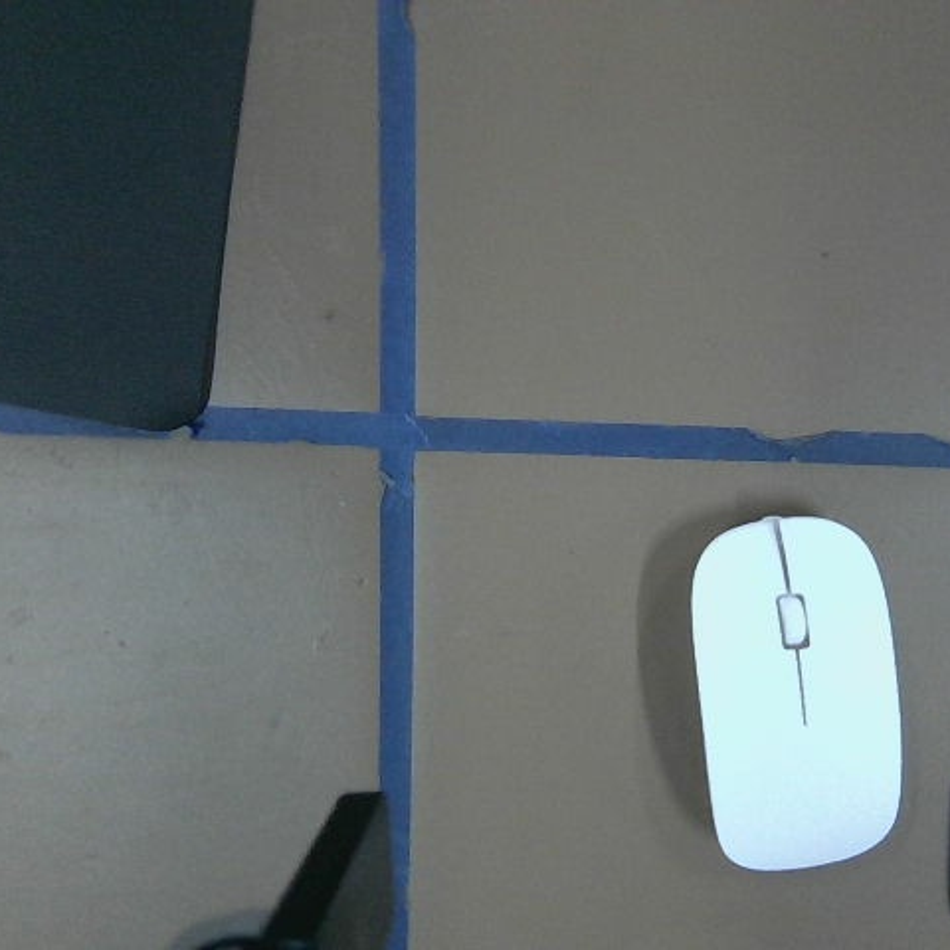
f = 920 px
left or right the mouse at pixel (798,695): right
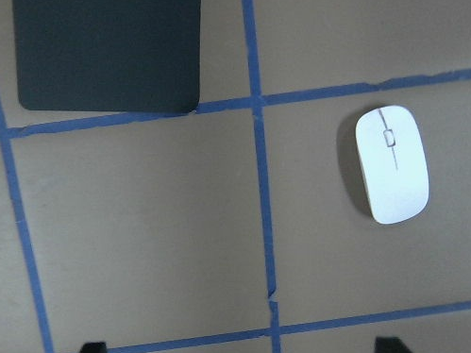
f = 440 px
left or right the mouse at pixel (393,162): right
